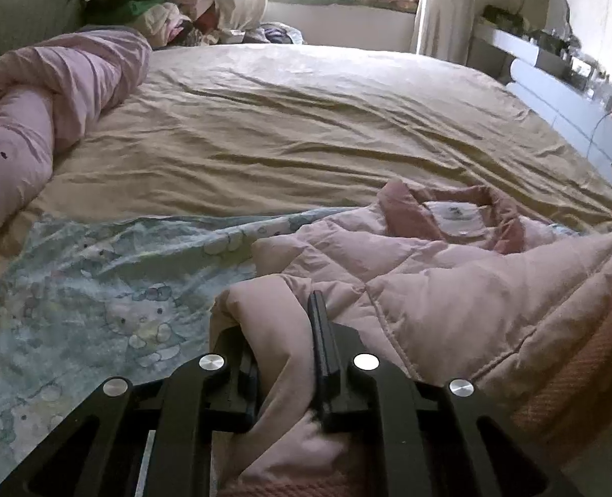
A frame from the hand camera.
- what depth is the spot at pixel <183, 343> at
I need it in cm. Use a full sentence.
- The scene depth at the spot at pixel <183, 343> is 30.0 cm.
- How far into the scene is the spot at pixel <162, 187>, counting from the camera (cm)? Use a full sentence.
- The distance between the lens and the spot at pixel <162, 187> is 46.1 cm.
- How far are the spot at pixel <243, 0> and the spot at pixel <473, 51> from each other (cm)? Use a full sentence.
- Going straight from the spot at pixel <243, 0> to the spot at pixel <473, 51> covers 193.7 cm.
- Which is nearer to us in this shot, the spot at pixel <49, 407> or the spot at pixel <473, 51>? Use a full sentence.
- Depth-wise, of the spot at pixel <49, 407> and the spot at pixel <473, 51>, the nearer is the spot at pixel <49, 407>.
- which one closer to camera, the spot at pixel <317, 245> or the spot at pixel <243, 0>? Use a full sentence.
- The nearer to the camera, of the spot at pixel <317, 245> and the spot at pixel <243, 0>, is the spot at pixel <317, 245>.
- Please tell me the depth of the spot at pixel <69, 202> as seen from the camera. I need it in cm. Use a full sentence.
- Relative to the camera, the spot at pixel <69, 202> sits at a depth of 42.8 cm.
